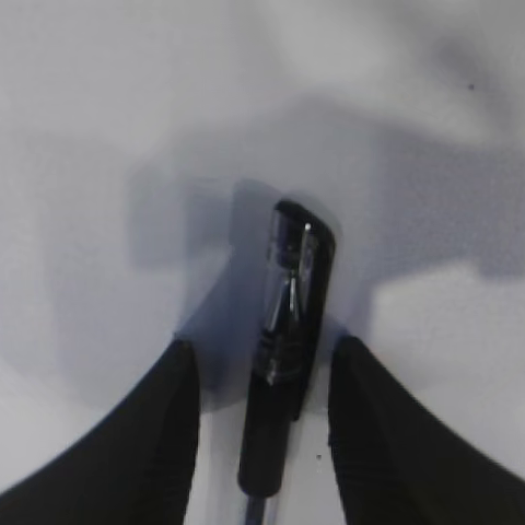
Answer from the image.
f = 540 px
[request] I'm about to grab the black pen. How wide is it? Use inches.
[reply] approximately 0.5in
